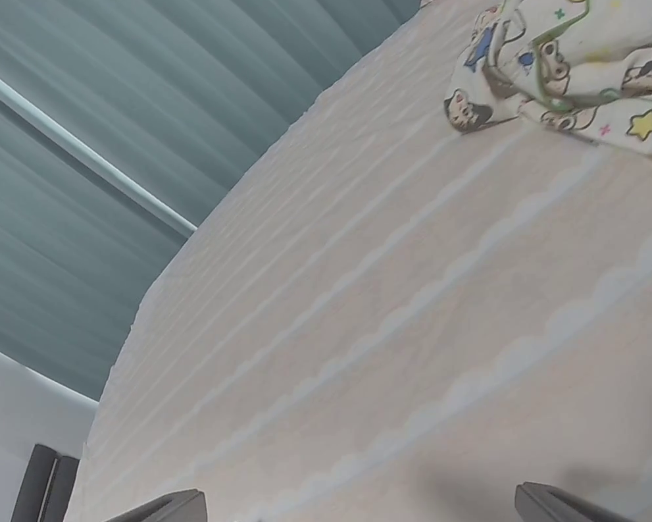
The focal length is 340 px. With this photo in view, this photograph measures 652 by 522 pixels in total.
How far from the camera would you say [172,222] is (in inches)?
62.00

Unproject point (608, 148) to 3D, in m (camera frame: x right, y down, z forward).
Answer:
(0.173, -0.078, 0.171)

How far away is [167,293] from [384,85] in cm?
79.4

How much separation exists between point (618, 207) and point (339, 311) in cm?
20.6

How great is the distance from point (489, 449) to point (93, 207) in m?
1.842

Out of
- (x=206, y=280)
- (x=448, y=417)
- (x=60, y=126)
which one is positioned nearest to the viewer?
(x=448, y=417)

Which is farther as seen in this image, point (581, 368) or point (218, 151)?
point (218, 151)

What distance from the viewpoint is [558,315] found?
0.456ft

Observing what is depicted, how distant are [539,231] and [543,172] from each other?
53 millimetres

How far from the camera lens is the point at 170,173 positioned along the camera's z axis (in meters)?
1.471

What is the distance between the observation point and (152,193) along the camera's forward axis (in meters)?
1.495

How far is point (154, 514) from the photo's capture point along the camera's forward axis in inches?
2.51

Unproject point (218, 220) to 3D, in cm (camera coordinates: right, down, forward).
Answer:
(-31.8, -12.6, 100.8)

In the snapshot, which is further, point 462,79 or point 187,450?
point 187,450

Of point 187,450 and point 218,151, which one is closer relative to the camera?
point 187,450

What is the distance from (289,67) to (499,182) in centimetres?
137.2

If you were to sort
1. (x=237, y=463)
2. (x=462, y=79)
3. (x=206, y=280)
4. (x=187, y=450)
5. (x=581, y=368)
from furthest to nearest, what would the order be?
(x=206, y=280)
(x=187, y=450)
(x=462, y=79)
(x=237, y=463)
(x=581, y=368)

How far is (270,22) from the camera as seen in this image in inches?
49.07

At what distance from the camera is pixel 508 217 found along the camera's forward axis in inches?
7.94

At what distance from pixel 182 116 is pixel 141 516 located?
1.571 meters

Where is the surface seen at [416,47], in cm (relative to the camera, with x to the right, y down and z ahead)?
(17.8, -44.8, 64.8)

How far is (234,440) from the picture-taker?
0.268 metres

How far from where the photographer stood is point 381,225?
0.308 m
